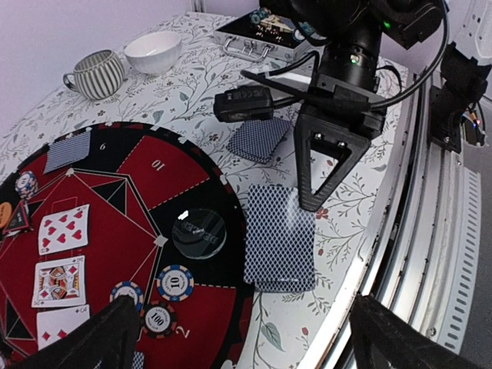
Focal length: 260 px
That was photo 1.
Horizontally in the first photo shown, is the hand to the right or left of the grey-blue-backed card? Right
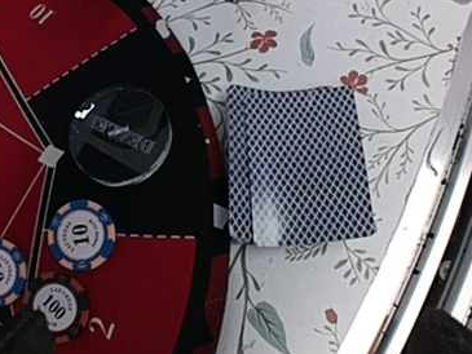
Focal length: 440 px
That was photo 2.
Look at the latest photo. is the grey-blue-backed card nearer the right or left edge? Right
